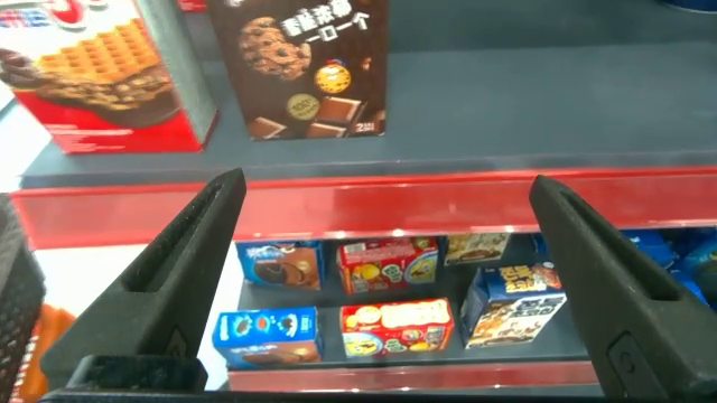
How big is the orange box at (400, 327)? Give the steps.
Real span ≈ 13.9 cm
Endpoints: (342, 332), (453, 323)
Apparent span = √((453 - 342)² + (332 - 323)²) = 111 px
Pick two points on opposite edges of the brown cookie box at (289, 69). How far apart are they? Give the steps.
Real span ≈ 8.7 cm
Endpoints: (227, 69), (385, 69)
Apparent span = 385 - 227 = 158 px
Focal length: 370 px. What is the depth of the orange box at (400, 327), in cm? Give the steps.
Distance from the camera = focal length × real span / apparent span = 370 × 13.9 / 111 = 46.3 cm
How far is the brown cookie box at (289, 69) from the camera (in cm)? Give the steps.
Distance from the camera = focal length × real span / apparent span = 370 × 8.7 / 158 = 20.4 cm
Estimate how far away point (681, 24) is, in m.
0.324
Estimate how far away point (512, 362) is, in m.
0.497
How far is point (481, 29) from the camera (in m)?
0.323
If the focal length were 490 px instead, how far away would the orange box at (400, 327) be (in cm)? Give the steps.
Distance from the camera = focal length × real span / apparent span = 490 × 13.9 / 111 = 61.4 cm
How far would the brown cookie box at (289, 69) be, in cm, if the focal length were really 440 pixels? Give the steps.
Distance from the camera = focal length × real span / apparent span = 440 × 8.7 / 158 = 24.2 cm
